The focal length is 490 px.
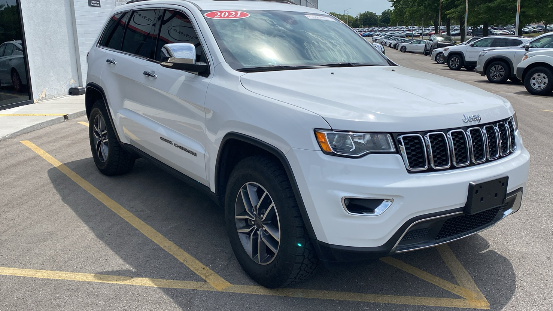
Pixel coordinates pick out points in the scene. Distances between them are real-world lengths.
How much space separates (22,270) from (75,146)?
4356 millimetres

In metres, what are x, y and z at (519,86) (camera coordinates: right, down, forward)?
(8.04, -2.28, 16.26)

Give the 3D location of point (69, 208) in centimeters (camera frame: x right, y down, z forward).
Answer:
(-205, 52, 489)

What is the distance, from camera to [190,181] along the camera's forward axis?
13.2 feet

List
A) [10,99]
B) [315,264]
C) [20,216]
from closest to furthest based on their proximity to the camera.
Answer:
[315,264], [20,216], [10,99]

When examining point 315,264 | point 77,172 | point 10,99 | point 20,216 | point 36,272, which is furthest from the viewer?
point 10,99

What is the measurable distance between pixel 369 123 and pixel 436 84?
3.64 ft

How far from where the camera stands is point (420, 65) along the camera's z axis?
2556 centimetres

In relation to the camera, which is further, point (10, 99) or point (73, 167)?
point (10, 99)

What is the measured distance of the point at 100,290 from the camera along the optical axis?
130 inches

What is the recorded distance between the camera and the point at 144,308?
308cm

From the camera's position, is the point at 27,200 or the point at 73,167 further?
the point at 73,167

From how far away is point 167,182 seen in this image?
5.65 metres

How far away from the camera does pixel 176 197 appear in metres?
5.15

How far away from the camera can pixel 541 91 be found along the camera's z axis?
44.7 feet

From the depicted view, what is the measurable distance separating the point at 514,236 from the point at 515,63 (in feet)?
46.9

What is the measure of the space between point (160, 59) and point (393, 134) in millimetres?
2347

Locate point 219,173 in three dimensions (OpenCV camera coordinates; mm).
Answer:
(-407, 132, 3545)

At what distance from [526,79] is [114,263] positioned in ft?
44.4

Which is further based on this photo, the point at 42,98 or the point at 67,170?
the point at 42,98

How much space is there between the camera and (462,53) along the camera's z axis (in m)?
22.6

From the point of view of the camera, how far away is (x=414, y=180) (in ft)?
8.85

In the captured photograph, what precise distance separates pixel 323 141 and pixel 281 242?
70 cm
